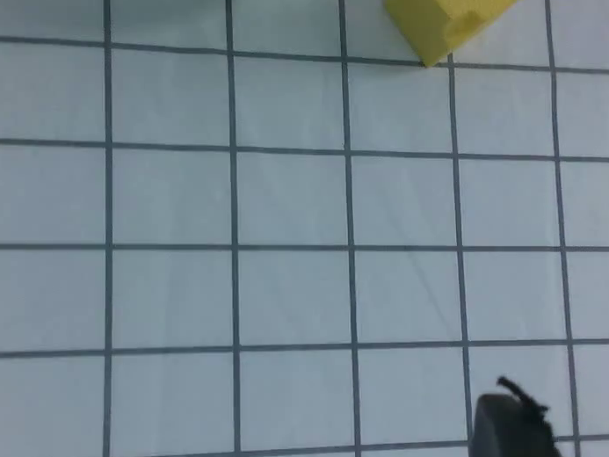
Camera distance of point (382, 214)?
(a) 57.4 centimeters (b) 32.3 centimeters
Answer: b
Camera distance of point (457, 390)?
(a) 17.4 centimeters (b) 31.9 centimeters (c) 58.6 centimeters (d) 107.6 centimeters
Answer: b
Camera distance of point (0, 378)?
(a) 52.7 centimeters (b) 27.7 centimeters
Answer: b
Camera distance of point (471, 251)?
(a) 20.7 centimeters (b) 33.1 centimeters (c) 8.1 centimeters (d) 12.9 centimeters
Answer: b
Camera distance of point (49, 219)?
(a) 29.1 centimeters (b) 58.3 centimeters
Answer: a
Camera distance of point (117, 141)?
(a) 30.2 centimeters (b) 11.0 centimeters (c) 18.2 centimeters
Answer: a
